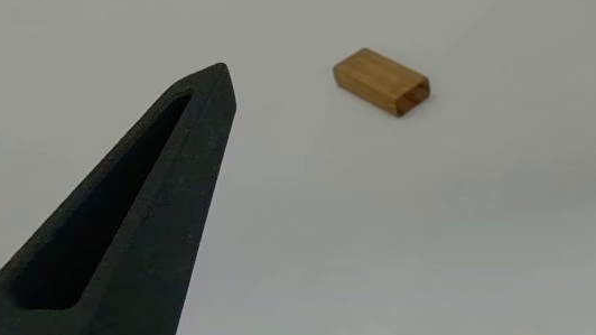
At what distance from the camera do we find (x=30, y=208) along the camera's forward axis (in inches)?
16.96

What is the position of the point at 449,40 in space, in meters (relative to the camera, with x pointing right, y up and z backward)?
(0.101, 0.084, -0.469)

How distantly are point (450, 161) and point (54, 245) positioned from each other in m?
0.312

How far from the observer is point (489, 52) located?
450 mm

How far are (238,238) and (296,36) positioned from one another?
185 millimetres

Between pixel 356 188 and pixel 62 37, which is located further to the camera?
pixel 62 37

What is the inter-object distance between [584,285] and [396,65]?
0.600 ft

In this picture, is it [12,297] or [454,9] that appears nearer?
[12,297]

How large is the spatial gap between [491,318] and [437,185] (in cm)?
8.8

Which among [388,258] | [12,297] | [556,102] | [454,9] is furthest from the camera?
[454,9]

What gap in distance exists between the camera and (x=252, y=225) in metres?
0.382

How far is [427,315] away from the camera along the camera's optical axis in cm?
31.6

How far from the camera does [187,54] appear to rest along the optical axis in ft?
1.705

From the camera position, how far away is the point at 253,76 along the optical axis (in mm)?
485

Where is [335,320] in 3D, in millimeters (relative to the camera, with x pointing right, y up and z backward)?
(18, -67, -327)

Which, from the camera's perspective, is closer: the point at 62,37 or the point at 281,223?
the point at 281,223

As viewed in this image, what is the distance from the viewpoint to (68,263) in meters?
0.094

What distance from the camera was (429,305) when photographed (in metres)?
0.320

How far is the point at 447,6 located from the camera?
0.501 metres

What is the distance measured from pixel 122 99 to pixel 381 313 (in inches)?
9.89

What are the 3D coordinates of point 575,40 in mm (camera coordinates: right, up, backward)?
(179, 82, -441)

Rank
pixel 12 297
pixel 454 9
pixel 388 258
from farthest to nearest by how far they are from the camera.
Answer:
1. pixel 454 9
2. pixel 388 258
3. pixel 12 297

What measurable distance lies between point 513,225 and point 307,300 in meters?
0.103
